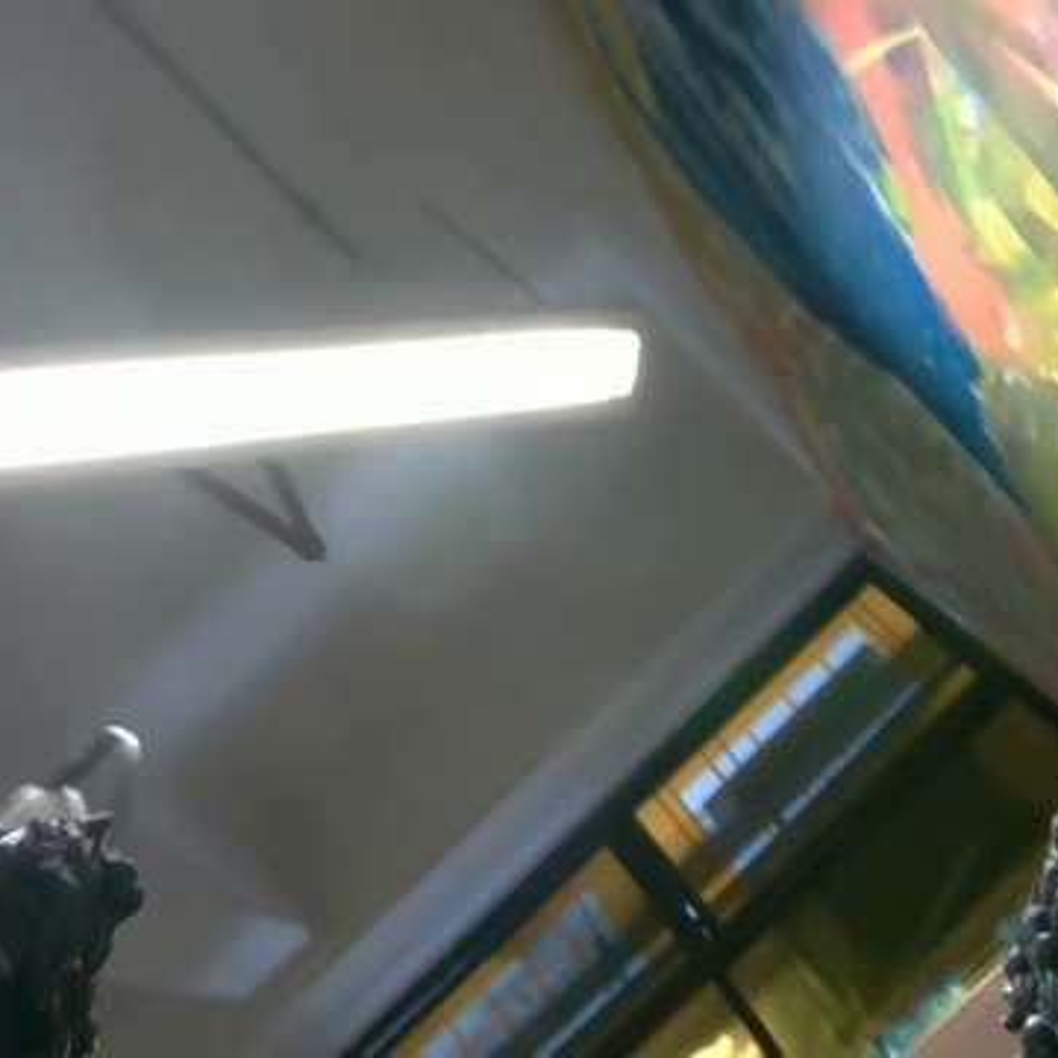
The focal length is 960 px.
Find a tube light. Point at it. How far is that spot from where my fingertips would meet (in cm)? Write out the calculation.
Where the fingertips would meet: at (573, 874), depth: about 9.5 cm
Tube light: at (110, 409), depth: about 135.0 cm
Ahead = object depth - fingertip depth = 135.0 - 9.5 = 125.5 cm
Right of the fingertips: about -66.1 cm
Down from the fingertips: about -19.7 cm
Distance = sqrt(ahead^2 + right^2 + down^2) = sqrt(125.5^2 + (-66.1)^2 + (-19.7)^2) = 143.2 cm
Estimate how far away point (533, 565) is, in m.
2.60
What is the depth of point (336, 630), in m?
2.41
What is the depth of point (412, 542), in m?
2.38
